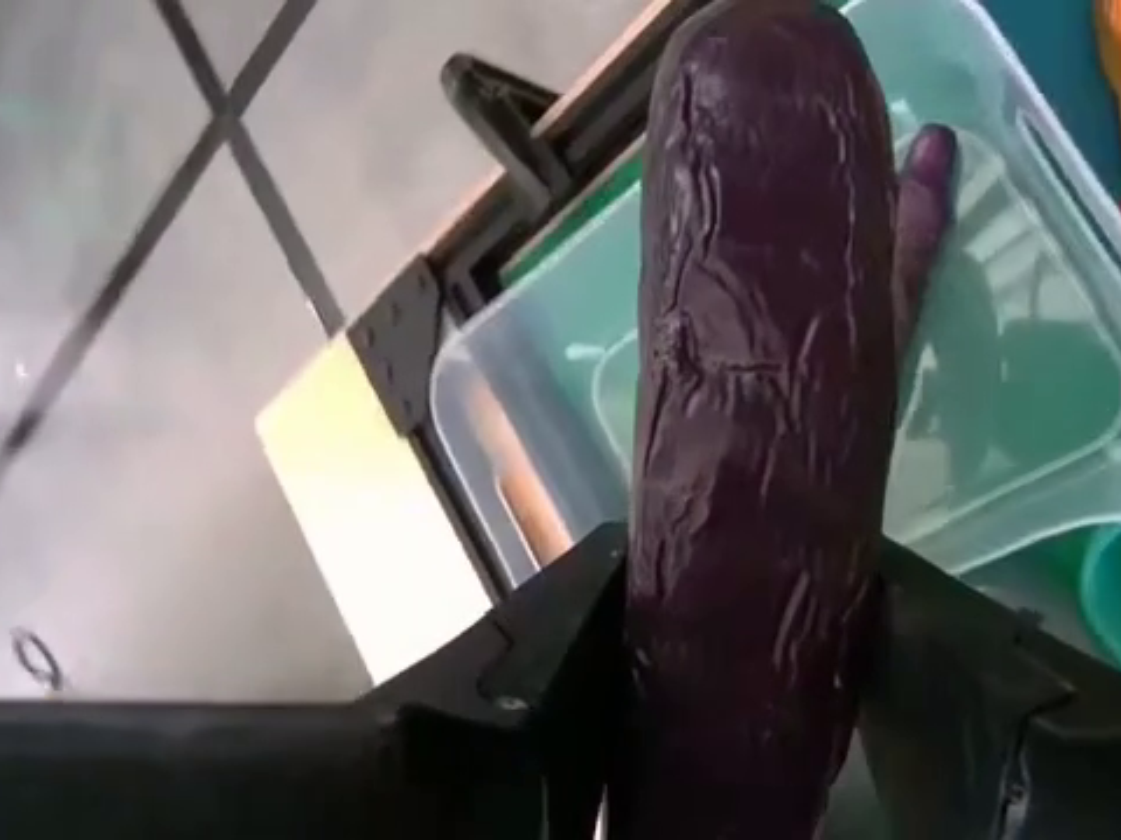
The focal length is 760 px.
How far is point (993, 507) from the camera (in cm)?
22.0
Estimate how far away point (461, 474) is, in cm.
35.8
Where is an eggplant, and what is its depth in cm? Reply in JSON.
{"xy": [760, 351], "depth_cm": 7.5}
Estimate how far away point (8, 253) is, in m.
2.270
